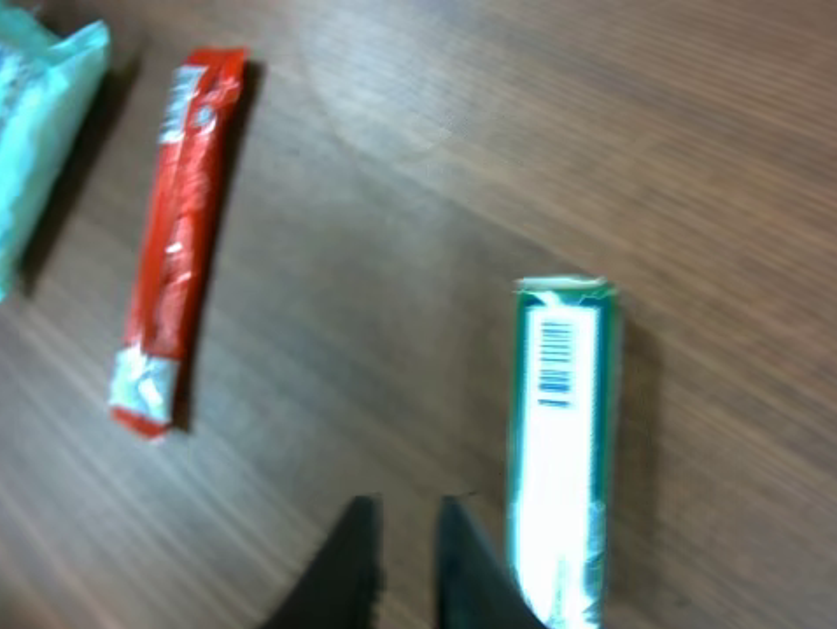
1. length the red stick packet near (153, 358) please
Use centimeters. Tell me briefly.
close to 15.3 centimeters
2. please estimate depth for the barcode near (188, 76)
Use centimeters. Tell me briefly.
Approximately 22.1 centimeters.
